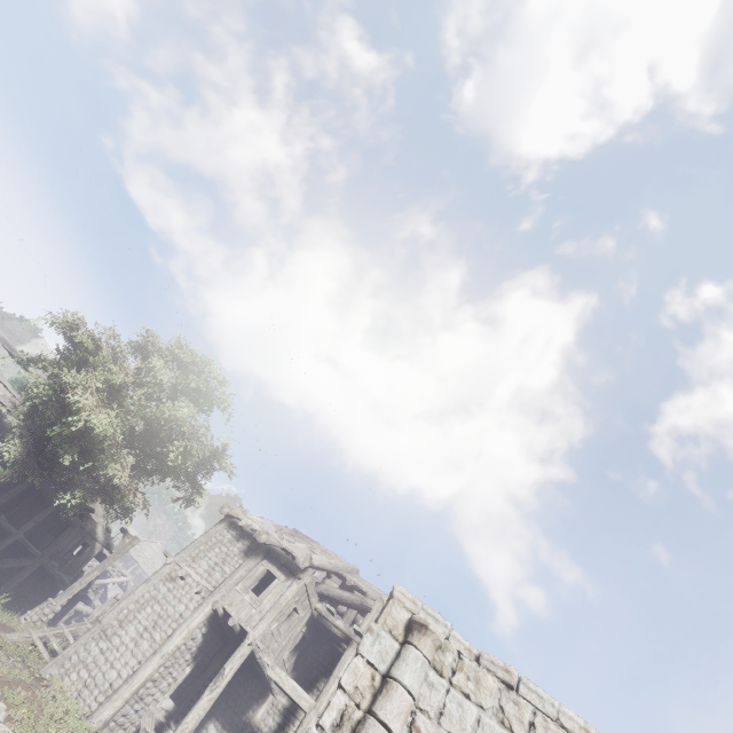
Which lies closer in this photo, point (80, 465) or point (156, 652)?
point (156, 652)

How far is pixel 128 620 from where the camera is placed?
13.6m

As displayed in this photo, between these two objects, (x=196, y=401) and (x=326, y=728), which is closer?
(x=326, y=728)

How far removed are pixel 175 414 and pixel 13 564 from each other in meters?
13.8

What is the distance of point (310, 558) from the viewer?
15.0 metres

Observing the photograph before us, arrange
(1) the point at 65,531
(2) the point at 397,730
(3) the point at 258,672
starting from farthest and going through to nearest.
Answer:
(1) the point at 65,531, (3) the point at 258,672, (2) the point at 397,730

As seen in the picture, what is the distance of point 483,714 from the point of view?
6.57 meters

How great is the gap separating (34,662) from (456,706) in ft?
49.5

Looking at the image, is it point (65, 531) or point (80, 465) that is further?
point (65, 531)

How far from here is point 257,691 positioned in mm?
15625

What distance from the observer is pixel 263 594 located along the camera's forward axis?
47.5ft

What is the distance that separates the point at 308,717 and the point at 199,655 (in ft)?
15.5

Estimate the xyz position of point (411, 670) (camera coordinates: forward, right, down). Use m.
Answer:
(6.77, 0.84, 5.61)

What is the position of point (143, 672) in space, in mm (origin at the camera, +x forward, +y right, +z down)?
(12148, -7384, 10155)

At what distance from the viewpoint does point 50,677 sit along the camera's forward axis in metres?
12.1

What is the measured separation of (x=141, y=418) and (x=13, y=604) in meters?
15.7

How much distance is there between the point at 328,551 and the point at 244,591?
6844mm

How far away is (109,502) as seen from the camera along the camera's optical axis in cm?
1555

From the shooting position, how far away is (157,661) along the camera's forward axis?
40.9ft

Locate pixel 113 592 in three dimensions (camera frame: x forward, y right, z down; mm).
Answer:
(54062, -37252, 33367)

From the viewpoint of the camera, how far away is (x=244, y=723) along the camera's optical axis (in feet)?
48.4

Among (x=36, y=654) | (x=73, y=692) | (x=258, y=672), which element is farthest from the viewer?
(x=258, y=672)

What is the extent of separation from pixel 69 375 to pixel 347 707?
14461 mm
